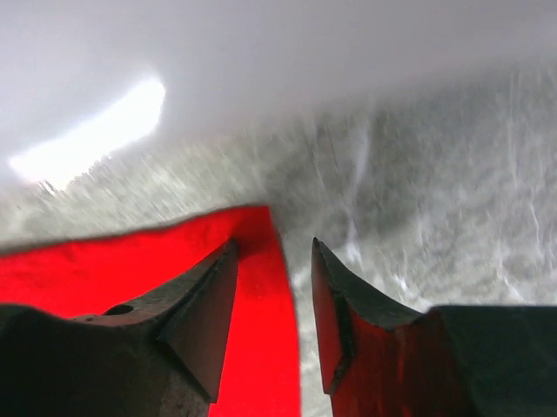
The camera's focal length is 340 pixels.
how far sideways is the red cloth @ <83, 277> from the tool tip Left: 8.7cm.
